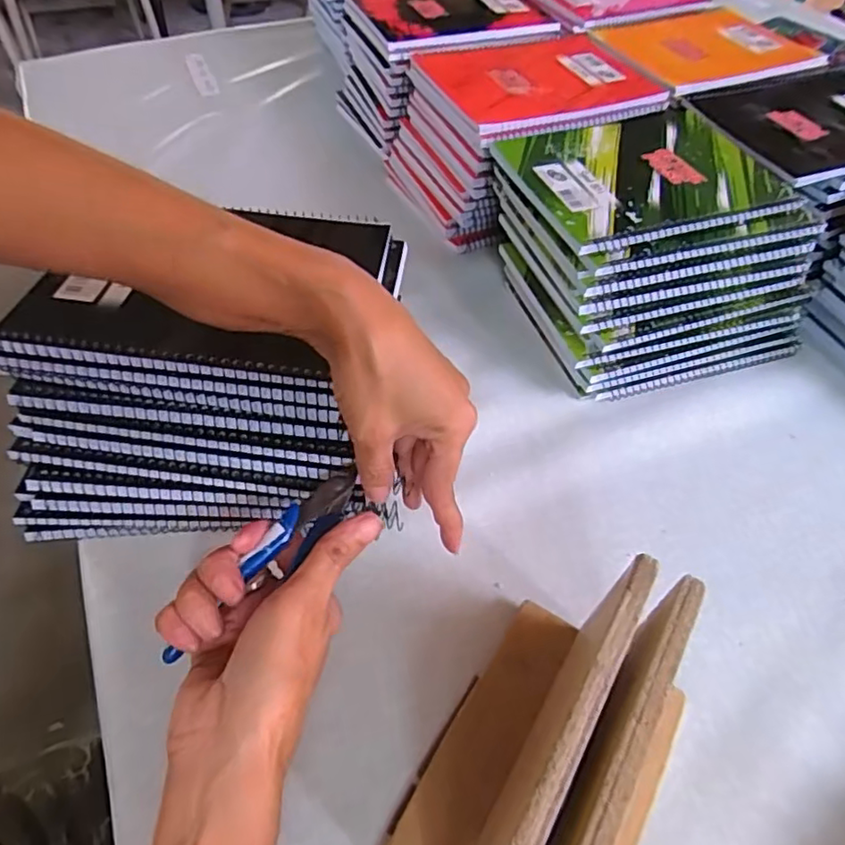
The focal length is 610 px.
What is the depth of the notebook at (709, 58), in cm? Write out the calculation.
Endpoints: (592, 32), (825, 62)
Real span ≈ 24.9 cm
Apparent span = √((825 - 592)² + (62 - 32)²) = 235 px
Distance from the camera = focal length · real span / apparent span = 610 · 24.9 / 235 = 64.6 cm
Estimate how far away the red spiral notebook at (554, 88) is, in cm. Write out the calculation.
Endpoints: (436, 110), (657, 83)
Real span ≈ 21.1 cm
Apparent span = √((657 - 436)² + (110 - 83)²) = 223 px
Distance from the camera = focal length · real span / apparent span = 610 · 21.1 / 223 = 57.7 cm
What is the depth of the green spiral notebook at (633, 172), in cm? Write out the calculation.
Endpoints: (491, 149), (797, 206)
Real span ≈ 24.6 cm
Apparent span = √((797 - 491)² + (206 - 149)²) = 311 px
Distance from the camera = focal length · real span / apparent span = 610 · 24.6 / 311 = 48.3 cm
